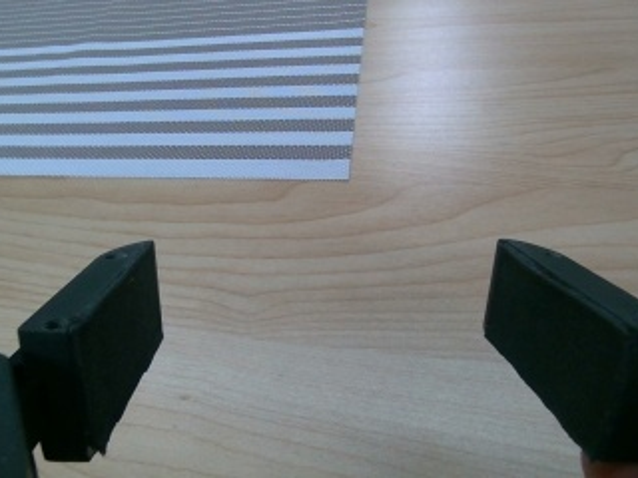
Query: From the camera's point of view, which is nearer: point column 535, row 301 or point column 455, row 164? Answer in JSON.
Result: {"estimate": "point column 535, row 301"}
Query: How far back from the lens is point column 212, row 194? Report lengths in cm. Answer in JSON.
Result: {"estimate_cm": 21.8}
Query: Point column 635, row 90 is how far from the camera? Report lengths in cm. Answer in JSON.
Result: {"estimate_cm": 23.7}
